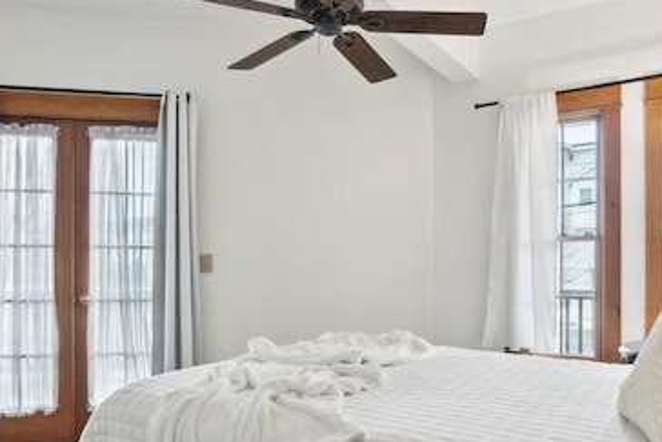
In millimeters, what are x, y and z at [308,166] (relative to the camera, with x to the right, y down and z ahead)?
(-154, -363, 3968)

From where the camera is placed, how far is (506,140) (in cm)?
367

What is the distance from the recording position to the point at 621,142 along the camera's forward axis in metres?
3.41

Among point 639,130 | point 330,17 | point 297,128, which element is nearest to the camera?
point 330,17

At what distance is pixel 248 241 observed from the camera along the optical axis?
12.7 ft

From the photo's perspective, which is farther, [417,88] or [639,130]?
[417,88]

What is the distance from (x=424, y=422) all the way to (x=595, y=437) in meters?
0.40

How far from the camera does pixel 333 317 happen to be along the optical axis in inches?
153

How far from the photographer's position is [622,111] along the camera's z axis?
341 centimetres

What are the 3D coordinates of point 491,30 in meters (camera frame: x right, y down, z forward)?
(1.05, -1.23, 3.86)

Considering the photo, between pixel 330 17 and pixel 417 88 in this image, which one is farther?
pixel 417 88

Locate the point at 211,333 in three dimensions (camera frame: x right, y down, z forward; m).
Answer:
(-0.79, 0.75, 3.76)

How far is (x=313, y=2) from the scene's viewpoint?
7.47 ft

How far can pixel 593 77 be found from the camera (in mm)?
3521

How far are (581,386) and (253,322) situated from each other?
2.39 metres

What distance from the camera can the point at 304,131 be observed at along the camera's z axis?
3.98 m

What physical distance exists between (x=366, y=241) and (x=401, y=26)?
1861mm

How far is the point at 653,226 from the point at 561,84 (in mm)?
1025

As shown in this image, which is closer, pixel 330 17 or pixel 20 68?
pixel 330 17

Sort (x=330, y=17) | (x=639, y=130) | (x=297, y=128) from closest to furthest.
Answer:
(x=330, y=17) → (x=639, y=130) → (x=297, y=128)

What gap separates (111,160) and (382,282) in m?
1.96

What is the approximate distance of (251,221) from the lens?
389 cm

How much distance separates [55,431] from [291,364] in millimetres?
2362
